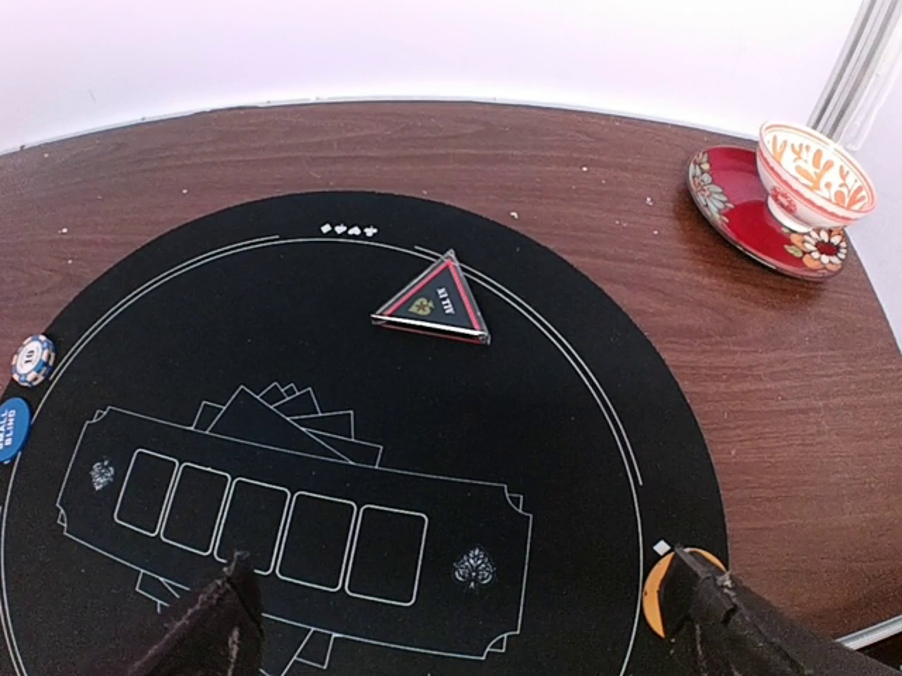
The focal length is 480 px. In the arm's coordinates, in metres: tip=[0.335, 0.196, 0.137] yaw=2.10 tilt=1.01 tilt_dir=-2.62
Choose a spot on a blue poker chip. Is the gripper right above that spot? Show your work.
Blue poker chip: at (42, 351)
Spot straight below the gripper: (466, 606)
Gap right in the picture ≈ -0.299 m
Gap up in the picture ≈ 0.130 m
Picture right, in the arm's axes = (cos(yaw), sin(yaw)) = (cos(2.10), sin(2.10)) = (-0.505, 0.863)
Picture up, in the arm's axes = (-sin(yaw), cos(yaw)) = (-0.863, -0.505)
Move = gap right · picture right + gap up · picture up = -0.299 · (-0.505, 0.863) + 0.130 · (-0.863, -0.505) = (0.039, -0.324) m
Goal = tip + move = (0.335, 0.196) + (0.039, -0.324) = (0.374, -0.128) m
Length of the move = √(0.039² + (-0.324)²) = 0.326 m
Lined up (within 0.02 m)? 0.326 ≥ 0.02, so no
